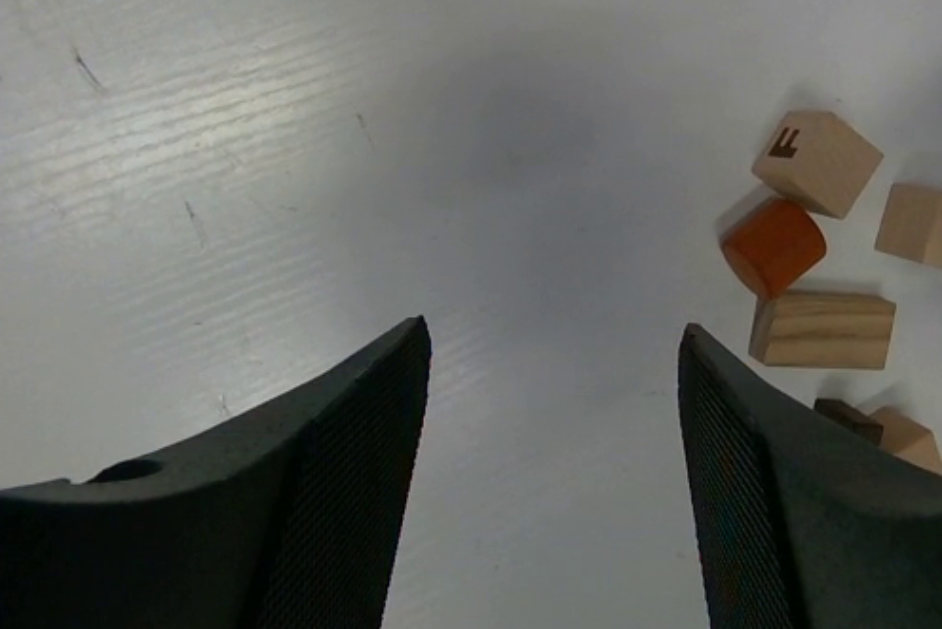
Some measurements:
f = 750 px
Operator: If the two vertical halves of the frame changed places, would the tan cube seen at (x=819, y=164) be found to the right of the centre line?
Robot: No.
Operator: If this photo were printed as a transparency, would the tan cube seen at (x=819, y=164) appear on the right or left when viewed face-up?
Robot: Right.
